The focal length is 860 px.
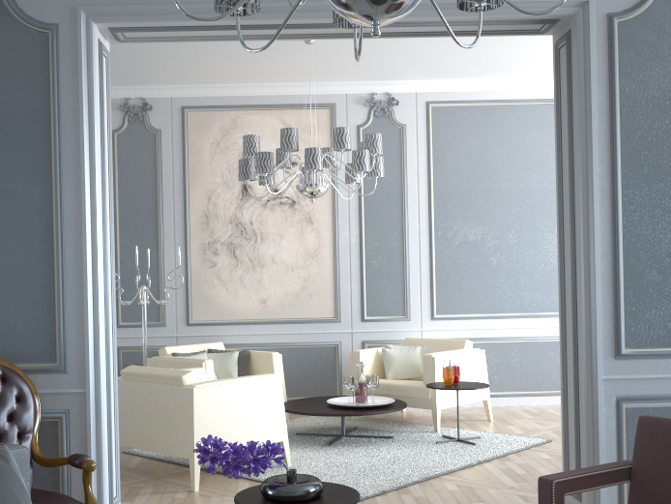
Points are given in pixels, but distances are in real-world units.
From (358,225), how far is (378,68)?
131 cm

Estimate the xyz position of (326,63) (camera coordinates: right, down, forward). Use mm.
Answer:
(-72, -1431, 6573)

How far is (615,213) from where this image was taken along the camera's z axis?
3.64 meters

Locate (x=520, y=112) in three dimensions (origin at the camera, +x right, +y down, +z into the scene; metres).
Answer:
(1.56, -1.17, 7.36)

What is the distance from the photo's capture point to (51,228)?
350 cm

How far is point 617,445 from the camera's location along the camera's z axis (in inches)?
142

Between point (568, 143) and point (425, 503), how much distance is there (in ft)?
5.98

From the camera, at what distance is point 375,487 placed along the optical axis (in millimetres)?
4450

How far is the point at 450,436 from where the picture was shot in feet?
18.9

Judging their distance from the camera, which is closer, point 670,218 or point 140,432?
point 670,218

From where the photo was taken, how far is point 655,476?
2763mm

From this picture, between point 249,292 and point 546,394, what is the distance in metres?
2.64

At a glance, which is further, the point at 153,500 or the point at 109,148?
the point at 153,500

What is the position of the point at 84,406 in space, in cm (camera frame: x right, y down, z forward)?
(-104, 64, 349)

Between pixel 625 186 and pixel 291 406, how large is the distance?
9.70 feet

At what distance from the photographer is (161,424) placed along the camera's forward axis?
4.66 m

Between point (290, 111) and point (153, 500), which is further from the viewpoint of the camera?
point (290, 111)

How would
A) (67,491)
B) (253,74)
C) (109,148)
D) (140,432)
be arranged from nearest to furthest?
(67,491) < (109,148) < (140,432) < (253,74)

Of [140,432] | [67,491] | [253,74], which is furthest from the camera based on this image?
[253,74]

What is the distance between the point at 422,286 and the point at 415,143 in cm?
121

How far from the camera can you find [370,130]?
7.27 meters

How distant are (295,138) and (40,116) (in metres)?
2.13

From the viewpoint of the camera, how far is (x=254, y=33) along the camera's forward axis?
3783mm
